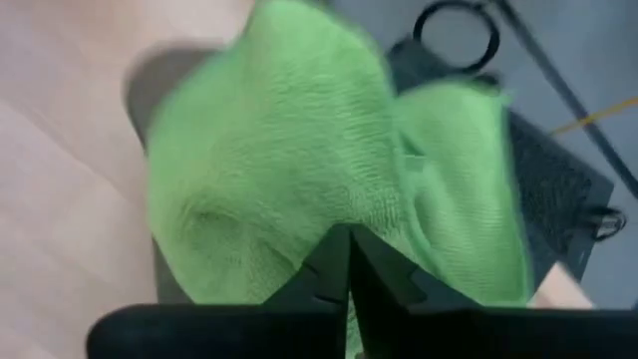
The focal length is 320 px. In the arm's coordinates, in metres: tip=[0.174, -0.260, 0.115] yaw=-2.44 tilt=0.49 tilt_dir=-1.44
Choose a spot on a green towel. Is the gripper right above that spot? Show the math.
Green towel: pixel (284, 130)
Spot straight below the gripper: (288, 216)
Offset right in the image ≈ -0.022 m
Offset up in the image ≈ 0.036 m
Image right, in the arm's axes = (cos(yaw), sin(yaw)) = (cos(-2.44), sin(-2.44)) = (-0.764, -0.645)
Image up, in the arm's axes = (-sin(yaw), cos(yaw)) = (0.645, -0.764)
Move = offset right · image right + offset up · image up = -0.022 · (-0.764, -0.645) + 0.036 · (0.645, -0.764) = (0.040, -0.013) m
Target = tip + move = (0.174, -0.260) + (0.040, -0.013) = (0.214, -0.273) m
Distance to move = √(0.040² + (-0.013)²) = 0.042 m
Lined up (within 0.02 m)? 0.042 ≥ 0.02, so no
